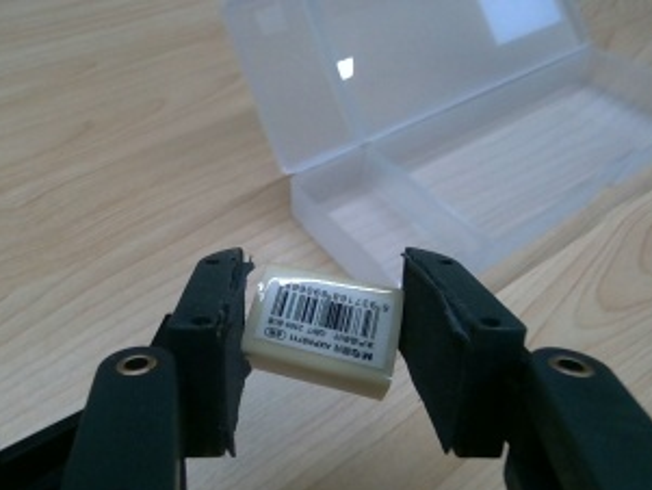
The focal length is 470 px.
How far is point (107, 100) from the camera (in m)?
0.267
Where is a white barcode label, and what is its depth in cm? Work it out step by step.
Position in the image: (326, 319)
Opposite edges: (263, 305), (389, 330)
Apparent size = sqrt((389 - 263)^2 + (330 - 305)^2) = 128 px
True size ≈ 2.3 cm
Distance = focal length * true size / apparent size = 470 * 2.3 / 128 = 8.4 cm
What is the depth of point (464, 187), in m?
0.218
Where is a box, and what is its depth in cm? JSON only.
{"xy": [453, 120], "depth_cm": 23.5}
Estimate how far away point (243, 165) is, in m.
0.230
